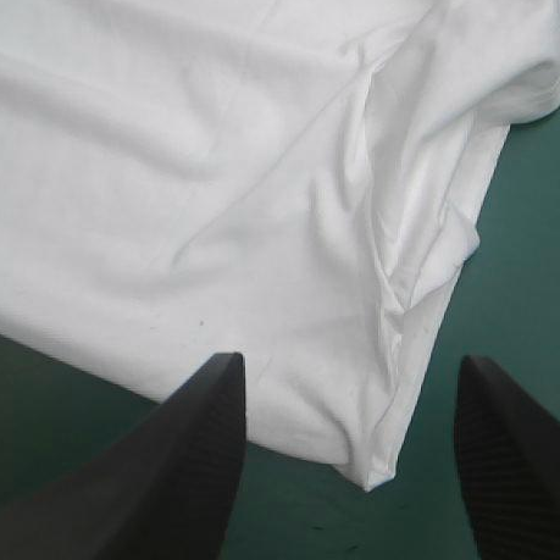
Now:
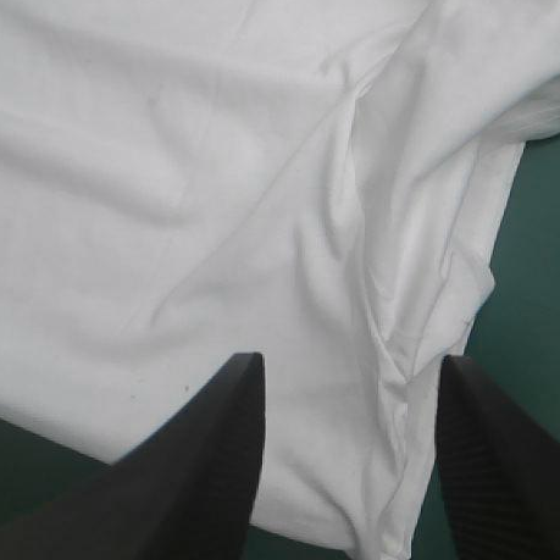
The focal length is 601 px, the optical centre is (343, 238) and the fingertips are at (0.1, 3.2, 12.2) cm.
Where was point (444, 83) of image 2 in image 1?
[451, 60]
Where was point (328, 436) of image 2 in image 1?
[331, 361]
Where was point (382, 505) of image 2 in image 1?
[376, 420]
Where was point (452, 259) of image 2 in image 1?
[447, 212]
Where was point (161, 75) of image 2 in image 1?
[195, 46]
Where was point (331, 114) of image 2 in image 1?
[348, 86]
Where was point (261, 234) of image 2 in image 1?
[279, 189]
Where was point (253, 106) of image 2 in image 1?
[277, 78]
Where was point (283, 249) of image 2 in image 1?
[299, 202]
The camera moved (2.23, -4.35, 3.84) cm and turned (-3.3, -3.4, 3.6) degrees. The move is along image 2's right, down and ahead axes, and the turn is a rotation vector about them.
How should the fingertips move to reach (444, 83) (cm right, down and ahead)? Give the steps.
Same point in image 1: (451, 60)
Lens distortion: small
Without the rotation = (451, 60) rotated by (3.3, 3.4, -3.6) degrees = (478, 11)
Shift in y = 11 − 83 = -72 px
Pixels from centre = 11 − 238 = -227 px
Depth = (focal length × move down − pixels from centre × move ahead) ÷ shift = (601 × (-4.35) − (-227) × 3.84) ÷ (-72) = (-2614.35 − (-871.68)) ÷ (-72) = -1742.67 ÷ (-72) = 24.2 cm
Right of the camera = (x − centre x) × depth ÷ focal length = (444 − 343) × 24.2 ÷ 601 = 4.1 cm
Down from the camera = (y − centre y) × depth ÷ focal length = (83 − 238) × 24.2 ÷ 601 = -6.2 cm
From the fingertips = (right, down, depth) − fingertips = (4.1, -6.2, 24.2) − (0.1, 3.2, 12.2) = (4.0, -9.4, 12.0) cm
Between the fingers? no
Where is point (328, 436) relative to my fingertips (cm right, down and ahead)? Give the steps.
Same point in image 1: (331, 361)
Lens distortion: small
Without the rotation = (331, 361) rotated by (3.3, 3.4, -3.6) degrees = (373, 325)
Shift in y = 325 − 436 = -111 px
Pixels from centre = 325 − 238 = 87 px
Depth = (focal length × move down − pixels from centre × move ahead) ÷ shift = (601 × (-4.35) − 87 × 3.84) ÷ (-111) = (-2614.35 − 334.08) ÷ (-111) = -2948.43 ÷ (-111) = 26.6 cm
Right of the camera = (x − centre x) × depth ÷ focal length = (328 − 343) × 26.6 ÷ 601 = -0.7 cm
Down from the camera = (y − centre y) × depth ÷ focal length = (436 − 238) × 26.6 ÷ 601 = 8.8 cm
From the fingertips = (right, down, depth) − fingertips = (-0.7, 8.8, 26.6) − (0.1, 3.2, 12.2) = (-0.8, 5.6, 14.4) cm
Between the fingers? no
